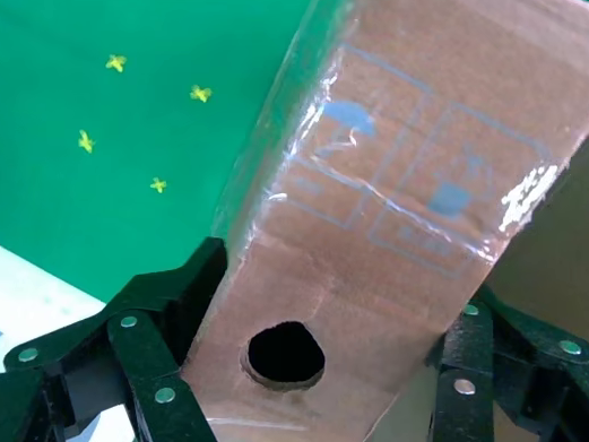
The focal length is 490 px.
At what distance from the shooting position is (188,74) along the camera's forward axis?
340 millimetres

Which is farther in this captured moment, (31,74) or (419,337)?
(31,74)

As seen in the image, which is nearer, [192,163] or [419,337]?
[419,337]

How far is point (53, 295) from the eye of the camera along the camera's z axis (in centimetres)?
43.8

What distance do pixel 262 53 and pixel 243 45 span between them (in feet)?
0.045

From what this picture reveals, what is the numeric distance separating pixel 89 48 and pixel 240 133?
121 millimetres

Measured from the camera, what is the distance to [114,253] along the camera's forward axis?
0.409 metres

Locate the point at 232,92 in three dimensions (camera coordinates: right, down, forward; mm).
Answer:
(-43, -89, 341)

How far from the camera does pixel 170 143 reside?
1.188 feet

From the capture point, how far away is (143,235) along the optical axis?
398mm

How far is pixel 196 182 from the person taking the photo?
1.222 ft

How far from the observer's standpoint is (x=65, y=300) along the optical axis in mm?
437

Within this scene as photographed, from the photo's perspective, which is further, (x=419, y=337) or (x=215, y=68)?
(x=215, y=68)

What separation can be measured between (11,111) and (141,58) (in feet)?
0.389

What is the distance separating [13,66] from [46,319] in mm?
228

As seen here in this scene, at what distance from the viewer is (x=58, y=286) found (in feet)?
1.417

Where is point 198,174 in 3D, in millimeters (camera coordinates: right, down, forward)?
(-73, -35, 370)

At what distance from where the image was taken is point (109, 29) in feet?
1.102

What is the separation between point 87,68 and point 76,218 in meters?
0.124

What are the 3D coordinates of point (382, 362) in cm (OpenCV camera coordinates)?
(2.1, 3.3, 11.6)

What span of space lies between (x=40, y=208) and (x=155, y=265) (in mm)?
107
